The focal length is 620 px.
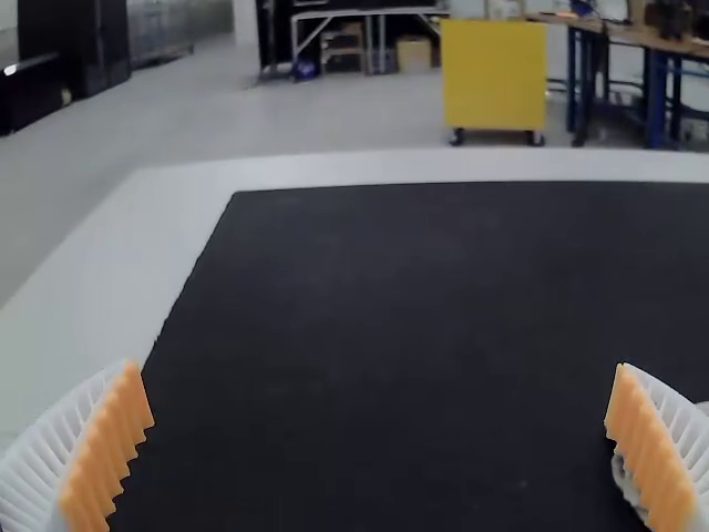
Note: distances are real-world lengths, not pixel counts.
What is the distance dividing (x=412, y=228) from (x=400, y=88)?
503.3 centimetres

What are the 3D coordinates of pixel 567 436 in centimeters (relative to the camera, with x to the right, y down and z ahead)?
(12.9, 11.1, 39.7)

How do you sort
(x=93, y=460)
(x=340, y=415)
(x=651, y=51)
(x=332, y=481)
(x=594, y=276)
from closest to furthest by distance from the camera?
(x=93, y=460) < (x=332, y=481) < (x=340, y=415) < (x=594, y=276) < (x=651, y=51)

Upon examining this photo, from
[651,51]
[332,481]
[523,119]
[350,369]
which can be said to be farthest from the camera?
[523,119]

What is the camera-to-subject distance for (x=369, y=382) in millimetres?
464

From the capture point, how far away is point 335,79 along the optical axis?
19.802ft

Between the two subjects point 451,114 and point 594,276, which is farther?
point 451,114

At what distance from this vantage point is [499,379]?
1.510 feet

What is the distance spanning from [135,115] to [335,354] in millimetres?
5567

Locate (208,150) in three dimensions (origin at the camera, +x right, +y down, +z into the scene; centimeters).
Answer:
(-116.7, -85.4, 390.4)

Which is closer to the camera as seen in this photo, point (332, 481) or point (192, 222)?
point (332, 481)

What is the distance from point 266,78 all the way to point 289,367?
6.437 metres

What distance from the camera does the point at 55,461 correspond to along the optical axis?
3.44 inches

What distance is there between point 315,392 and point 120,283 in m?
0.309

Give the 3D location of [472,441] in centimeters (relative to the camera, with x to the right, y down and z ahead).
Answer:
(6.1, 11.2, 40.0)

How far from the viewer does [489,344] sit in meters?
0.504

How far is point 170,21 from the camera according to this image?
683.0 cm

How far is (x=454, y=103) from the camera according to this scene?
3.498 meters

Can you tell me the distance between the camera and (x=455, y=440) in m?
0.402

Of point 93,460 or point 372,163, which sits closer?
point 93,460

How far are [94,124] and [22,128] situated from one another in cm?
112.1

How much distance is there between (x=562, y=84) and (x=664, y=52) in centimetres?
255.9

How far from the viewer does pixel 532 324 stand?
1.737 feet
